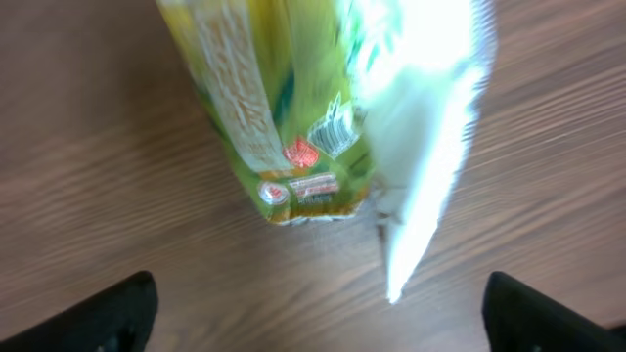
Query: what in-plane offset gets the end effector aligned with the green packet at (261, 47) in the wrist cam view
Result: 1.8 centimeters to the left, then 6.4 centimeters up
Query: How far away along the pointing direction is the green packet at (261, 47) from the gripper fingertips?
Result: 5.2 centimeters
